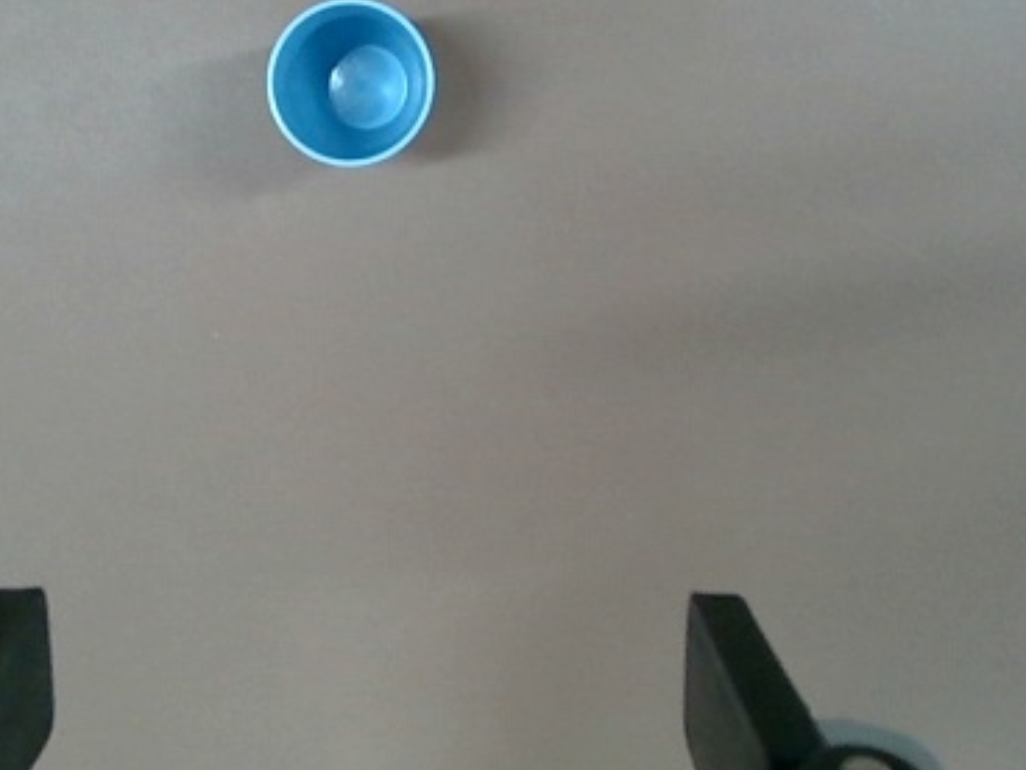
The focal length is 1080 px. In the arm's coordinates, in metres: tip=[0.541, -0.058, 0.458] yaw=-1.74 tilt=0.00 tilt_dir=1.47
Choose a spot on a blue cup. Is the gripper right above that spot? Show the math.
Blue cup: pixel (349, 76)
Going straight down, the gripper lands at: (421, 287)
Offset right in the image ~ -0.036 m
Offset up in the image ~ 0.118 m
Image right, in the arm's axes = (cos(yaw), sin(yaw)) = (cos(-1.74), sin(-1.74)) = (-0.168, -0.986)
Image up, in the arm's axes = (-sin(yaw), cos(yaw)) = (0.986, -0.168)
Move = offset right * image right + offset up * image up = -0.036 * (-0.168, -0.986) + 0.118 * (0.986, -0.168) = (0.122, 0.016) m
Goal = tip + move = (0.541, -0.058) + (0.122, 0.016) = (0.663, -0.042) m
Distance to move = sqrt(0.122**2 + 0.016**2) = 0.123 m
Lined up (within 0.02 m)? 0.123 >= 0.02, so no
